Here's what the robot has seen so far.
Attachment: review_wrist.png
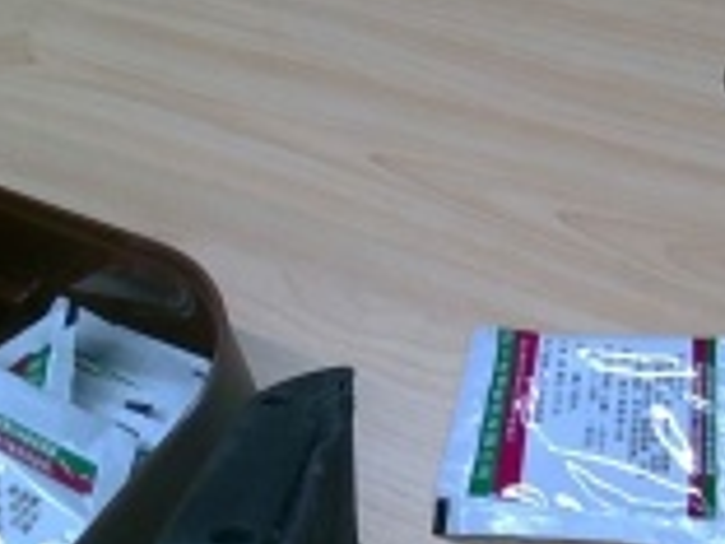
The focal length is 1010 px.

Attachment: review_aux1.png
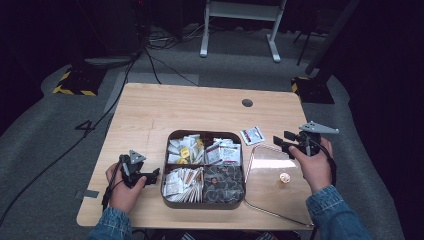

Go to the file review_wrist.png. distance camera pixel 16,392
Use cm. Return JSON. {"estimate_cm": 24.0}
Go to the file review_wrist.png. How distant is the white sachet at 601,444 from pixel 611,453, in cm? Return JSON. {"estimate_cm": 0.4}
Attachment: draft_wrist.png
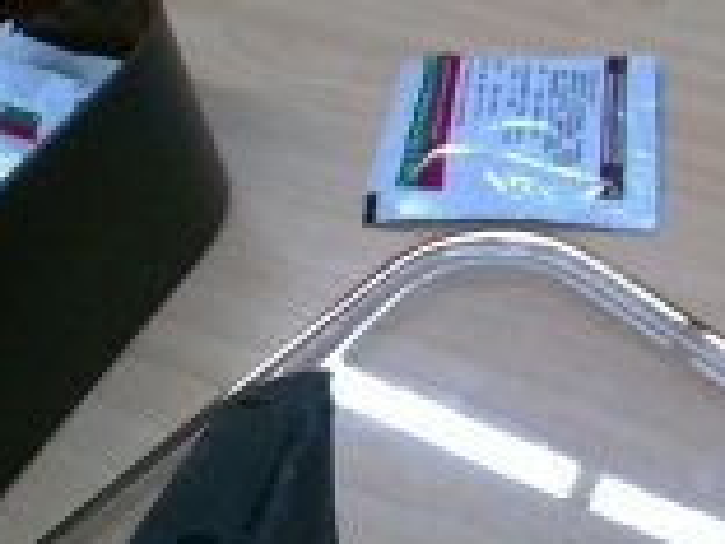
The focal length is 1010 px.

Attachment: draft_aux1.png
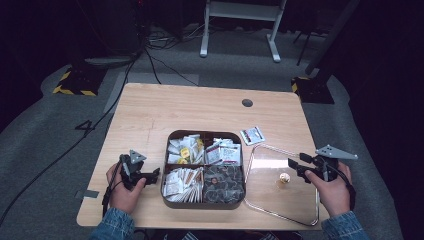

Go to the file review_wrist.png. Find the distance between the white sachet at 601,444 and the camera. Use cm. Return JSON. {"estimate_cm": 26.8}
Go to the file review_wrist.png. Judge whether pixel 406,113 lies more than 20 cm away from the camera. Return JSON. {"estimate": true}
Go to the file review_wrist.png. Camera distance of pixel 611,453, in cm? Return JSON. {"estimate_cm": 26.5}
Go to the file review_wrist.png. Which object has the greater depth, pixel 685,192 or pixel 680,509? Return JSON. {"estimate": "pixel 685,192"}
